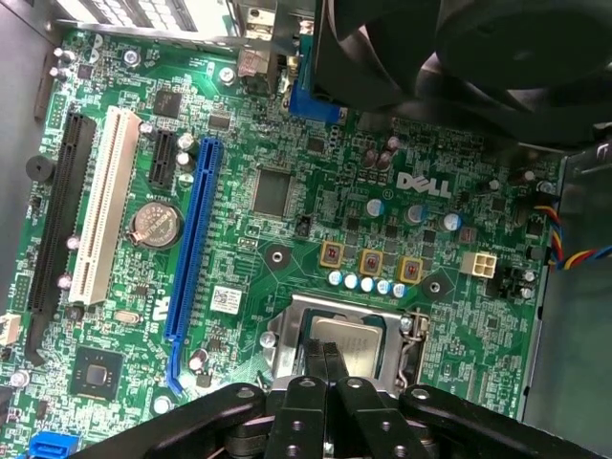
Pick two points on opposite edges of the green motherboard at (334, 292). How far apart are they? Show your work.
True size ~ 25.0 cm
Edges: (21, 240), (536, 327)
Apparent size = sqrt((536 - 21)**2 + (327 - 240)**2) = 522 px
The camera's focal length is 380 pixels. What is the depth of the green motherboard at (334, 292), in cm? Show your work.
Depth = focal length * true size / apparent size = 380 * 25.0 / 522 = 18.2 cm
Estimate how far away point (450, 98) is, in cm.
12.7
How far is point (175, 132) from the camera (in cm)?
17.2
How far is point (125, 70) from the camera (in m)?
0.181
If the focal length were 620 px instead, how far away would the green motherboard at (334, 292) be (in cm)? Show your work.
Depth = focal length * true size / apparent size = 620 * 25.0 / 522 = 29.7 cm
